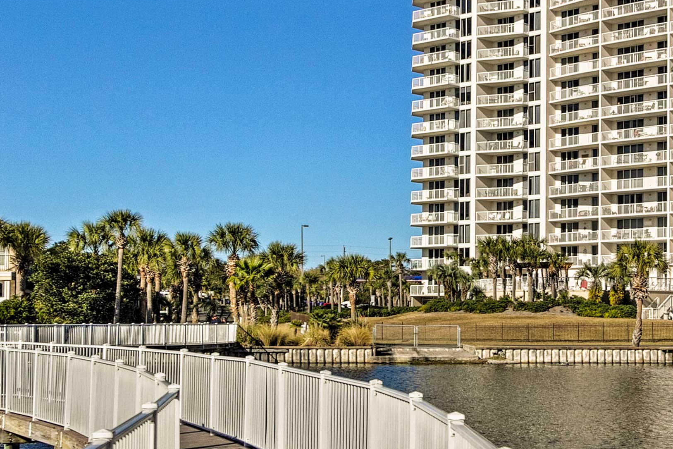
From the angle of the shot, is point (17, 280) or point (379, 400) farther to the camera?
point (17, 280)

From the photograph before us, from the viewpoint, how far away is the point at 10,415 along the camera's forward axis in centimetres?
2116

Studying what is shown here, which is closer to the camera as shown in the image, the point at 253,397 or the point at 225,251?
the point at 253,397

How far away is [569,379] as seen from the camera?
182 feet

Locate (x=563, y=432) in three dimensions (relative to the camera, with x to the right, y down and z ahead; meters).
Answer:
(6.67, 6.12, 32.32)

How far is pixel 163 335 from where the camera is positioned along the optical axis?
43.5 m

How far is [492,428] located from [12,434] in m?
16.2

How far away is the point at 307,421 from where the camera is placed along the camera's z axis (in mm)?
13665

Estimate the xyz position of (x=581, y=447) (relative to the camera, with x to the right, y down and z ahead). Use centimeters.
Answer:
(638, 582, 2853)

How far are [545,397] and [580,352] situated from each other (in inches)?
1013

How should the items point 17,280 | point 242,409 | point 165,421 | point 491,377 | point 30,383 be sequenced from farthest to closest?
point 17,280
point 491,377
point 30,383
point 242,409
point 165,421

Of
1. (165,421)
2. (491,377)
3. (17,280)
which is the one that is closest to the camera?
(165,421)

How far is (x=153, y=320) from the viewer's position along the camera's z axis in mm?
71919

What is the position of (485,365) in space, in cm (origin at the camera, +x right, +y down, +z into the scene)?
(924, 875, 6858)

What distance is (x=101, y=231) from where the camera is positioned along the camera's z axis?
7054 centimetres

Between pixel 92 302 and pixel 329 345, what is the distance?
16917mm

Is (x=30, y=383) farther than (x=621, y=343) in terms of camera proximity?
No

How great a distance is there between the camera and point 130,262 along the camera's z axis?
233 ft

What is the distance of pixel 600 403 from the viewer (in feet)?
136

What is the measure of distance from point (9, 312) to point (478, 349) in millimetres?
30562

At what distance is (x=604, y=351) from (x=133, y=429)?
6461cm

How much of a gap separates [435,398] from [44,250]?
105 ft

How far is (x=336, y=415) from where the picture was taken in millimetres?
12512
